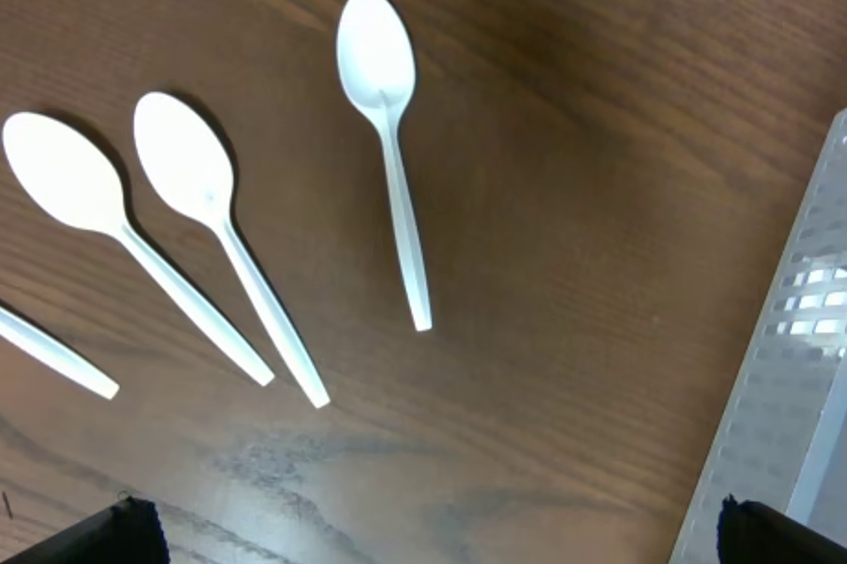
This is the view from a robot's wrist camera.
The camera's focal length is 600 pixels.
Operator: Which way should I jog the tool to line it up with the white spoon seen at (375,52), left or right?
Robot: Left
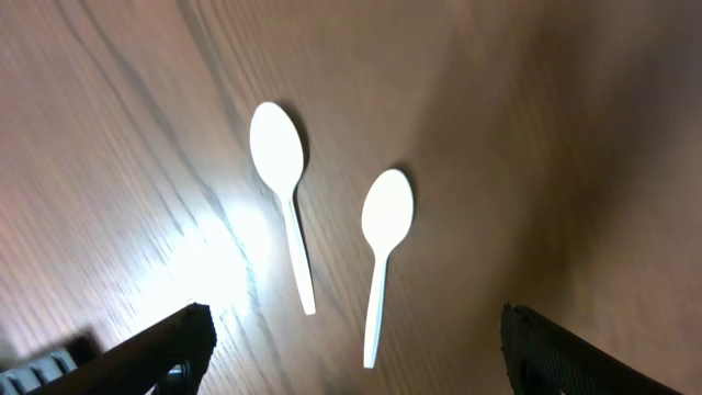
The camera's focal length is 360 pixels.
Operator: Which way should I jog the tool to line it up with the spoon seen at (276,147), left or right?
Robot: Left
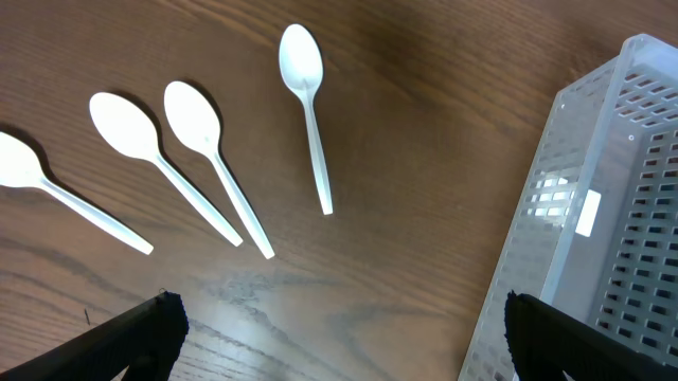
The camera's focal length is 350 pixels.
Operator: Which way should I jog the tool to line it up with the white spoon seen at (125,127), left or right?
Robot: Left
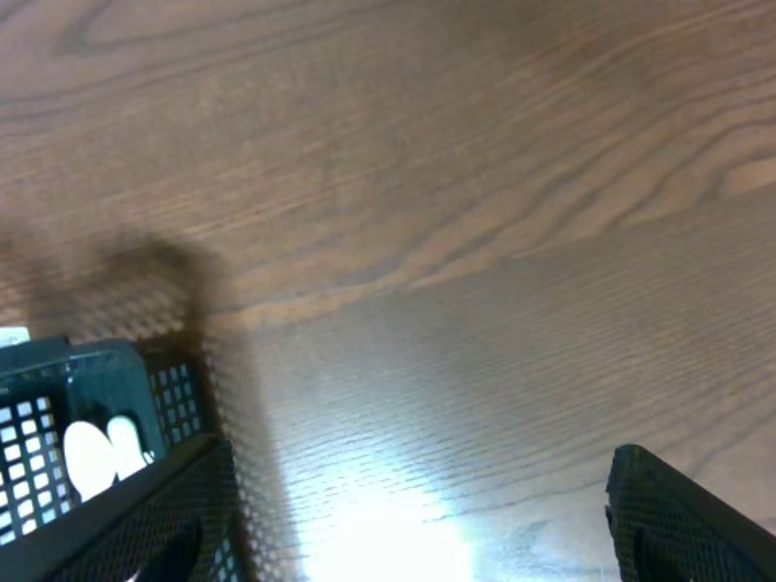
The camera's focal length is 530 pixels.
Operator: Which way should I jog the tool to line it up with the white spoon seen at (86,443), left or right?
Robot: Left
